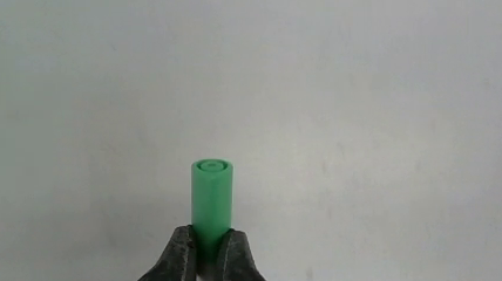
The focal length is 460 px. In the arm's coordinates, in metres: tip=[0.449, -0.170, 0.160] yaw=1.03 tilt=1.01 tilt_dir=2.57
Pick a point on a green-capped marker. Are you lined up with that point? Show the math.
Green-capped marker: pixel (210, 173)
Spot straight below the gripper: (213, 243)
Error right in the image ~ -0.002 m
Error up in the image ~ 0.021 m
Image right, in the arm's axes = (cos(yaw), sin(yaw)) = (cos(1.03), sin(1.03)) = (0.515, 0.857)
Image up, in the arm's axes = (-sin(yaw), cos(yaw)) = (-0.857, 0.515)
Move = error right * image right + error up * image up = -0.002 * (0.515, 0.857) + 0.021 * (-0.857, 0.515) = (-0.019, 0.009) m
Target = tip + move = (0.449, -0.170) + (-0.019, 0.009) = (0.430, -0.161) m
Length of the move = sqrt((-0.019)**2 + 0.009**2) = 0.021 m
Lined up (within 0.02 m)? 0.021 >= 0.02, so no
